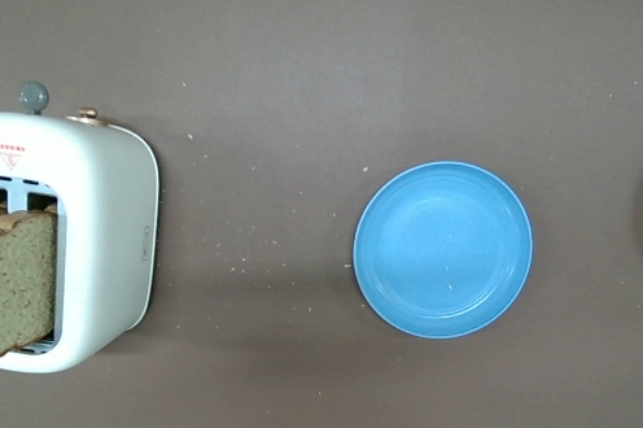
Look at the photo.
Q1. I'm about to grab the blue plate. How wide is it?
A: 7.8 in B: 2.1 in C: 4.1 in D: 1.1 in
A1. A

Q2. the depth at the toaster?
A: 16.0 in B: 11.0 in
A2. A

